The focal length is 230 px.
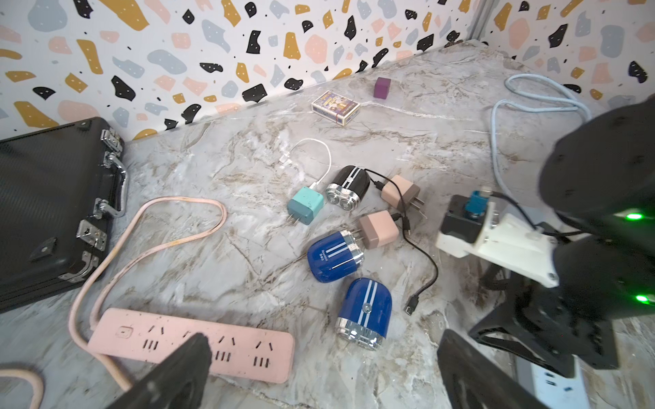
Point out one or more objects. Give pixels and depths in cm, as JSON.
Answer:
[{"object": "glossy blue striped electric shaver", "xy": [365, 308], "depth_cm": 26.0}, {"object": "marble tabletop", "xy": [247, 255], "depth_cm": 33.3}]

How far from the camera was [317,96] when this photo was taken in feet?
1.75

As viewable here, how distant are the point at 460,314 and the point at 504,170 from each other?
0.877 feet

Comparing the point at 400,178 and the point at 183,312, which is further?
the point at 400,178

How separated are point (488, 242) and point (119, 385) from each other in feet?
1.34

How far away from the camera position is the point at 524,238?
19.7 centimetres

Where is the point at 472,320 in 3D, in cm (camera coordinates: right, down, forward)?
(18.3, 12.3, 28.1)

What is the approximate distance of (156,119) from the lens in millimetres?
497

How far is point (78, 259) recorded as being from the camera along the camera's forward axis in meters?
0.29

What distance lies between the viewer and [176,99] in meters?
0.49

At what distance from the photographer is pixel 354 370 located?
0.26m

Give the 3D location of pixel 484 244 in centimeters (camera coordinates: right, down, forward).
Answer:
(14.1, 2.6, 20.0)

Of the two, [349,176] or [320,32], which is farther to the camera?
[320,32]

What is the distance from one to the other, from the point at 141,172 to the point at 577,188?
1.868ft

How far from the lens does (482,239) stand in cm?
19.9

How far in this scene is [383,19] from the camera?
55.7cm

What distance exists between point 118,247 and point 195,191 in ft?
0.42

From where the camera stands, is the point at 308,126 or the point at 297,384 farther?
the point at 308,126
